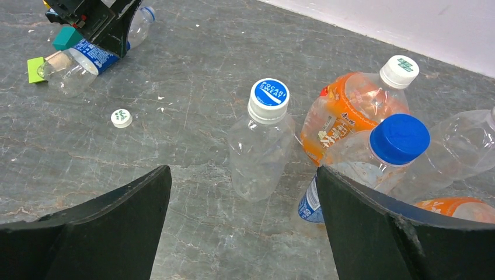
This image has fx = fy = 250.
Left/right direction to push the blue-capped bottle to the cap located at column 122, row 119: left.
toward the blue-capped bottle, the camera-relative depth direction for the cap located at column 122, row 119: closer
